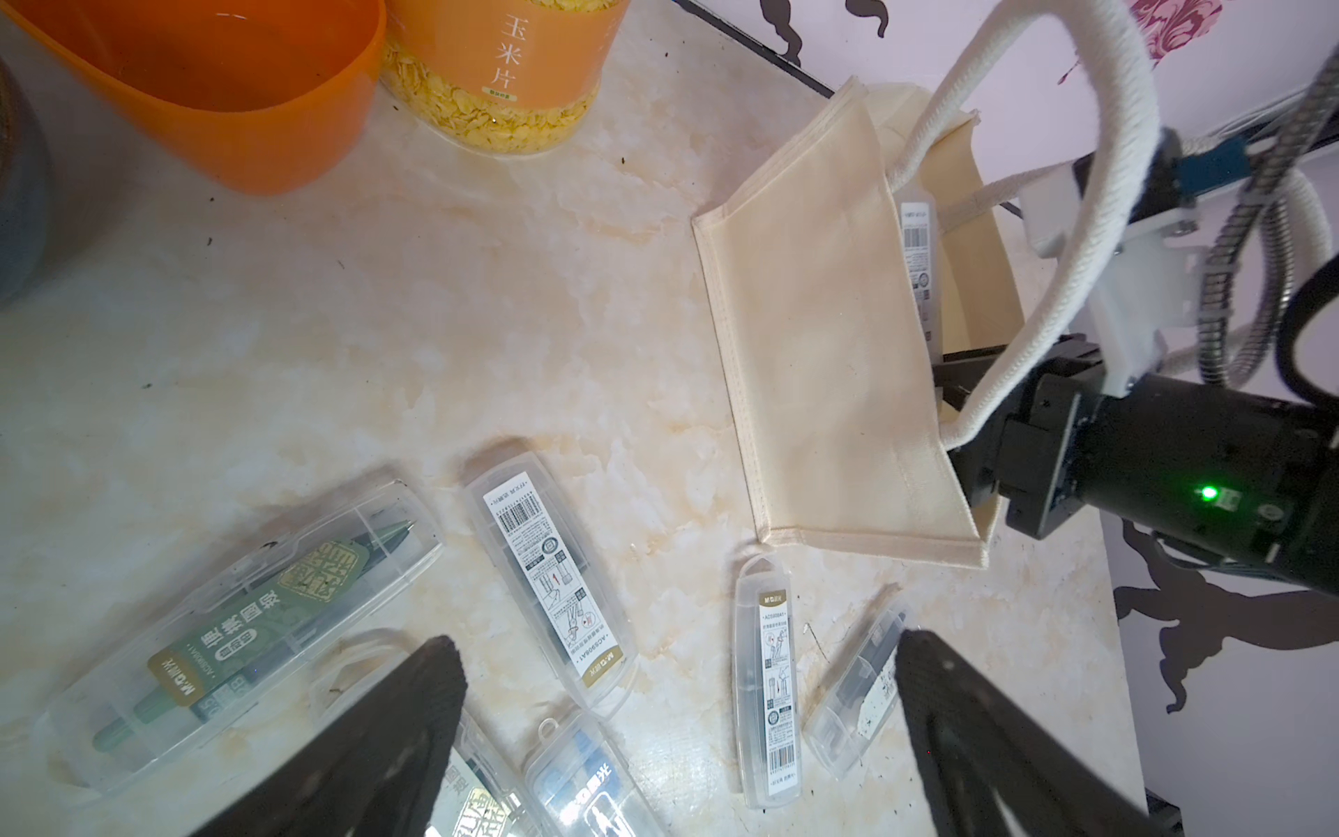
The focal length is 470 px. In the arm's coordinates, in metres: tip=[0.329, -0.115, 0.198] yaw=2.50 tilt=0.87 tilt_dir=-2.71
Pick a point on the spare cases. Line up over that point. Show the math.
Spare cases: at (552, 580)
Where the gripper would land: (509, 588)
Error right in the image ≈ 0.020 m
Error up in the image ≈ 0.003 m
Image right, in the arm's axes = (cos(yaw), sin(yaw)) = (cos(2.50), sin(2.50)) = (-0.801, 0.598)
Image up, in the arm's axes = (-sin(yaw), cos(yaw)) = (-0.598, -0.801)
Move = error right · image right + error up · image up = 0.020 · (-0.801, 0.598) + 0.003 · (-0.598, -0.801) = (-0.018, 0.010) m
Target = tip + move = (0.329, -0.115) + (-0.018, 0.010) = (0.311, -0.105) m
Length of the move = √((-0.018)² + 0.010²) = 0.021 m
Lined up to begin with (within 0.02 m)? 0.021 ≥ 0.02, so no
